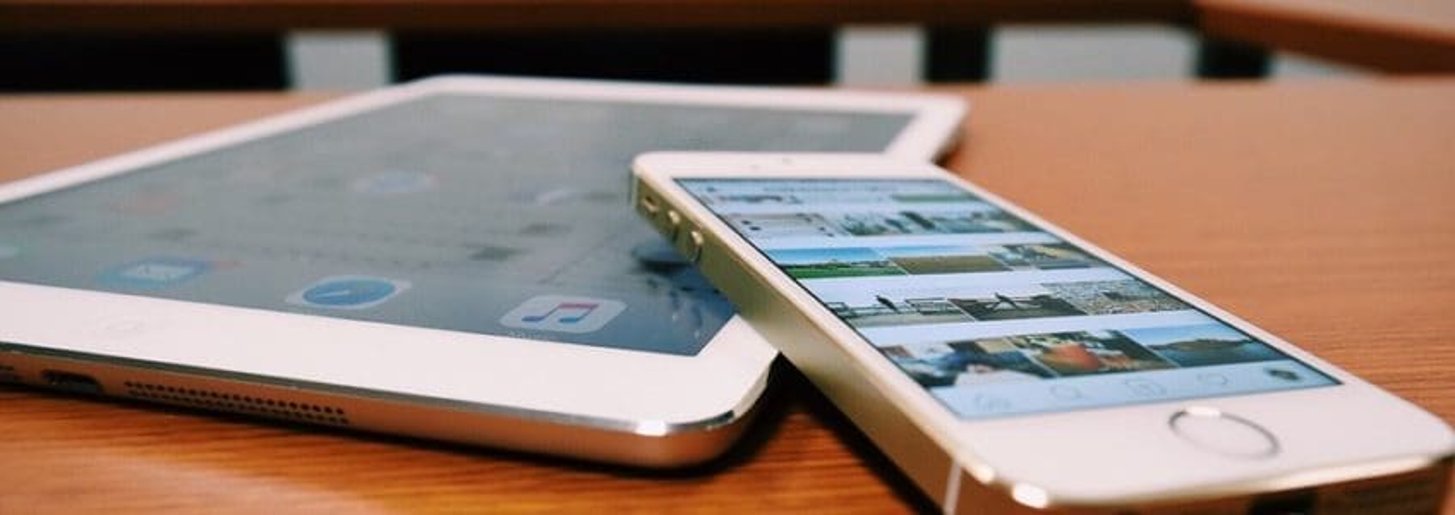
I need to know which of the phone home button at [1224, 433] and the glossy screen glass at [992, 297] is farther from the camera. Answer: The glossy screen glass is the farther one.
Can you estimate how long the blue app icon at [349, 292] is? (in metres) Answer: around 0.015 metres
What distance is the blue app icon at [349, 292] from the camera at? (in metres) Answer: That's 0.223 metres.
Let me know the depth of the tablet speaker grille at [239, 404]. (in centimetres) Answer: 19.7 centimetres or so.
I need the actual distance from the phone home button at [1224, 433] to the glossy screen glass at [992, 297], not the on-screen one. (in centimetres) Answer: Straight line: 4.2 centimetres.
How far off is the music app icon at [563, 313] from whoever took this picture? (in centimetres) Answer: Its depth is about 21.6 centimetres.
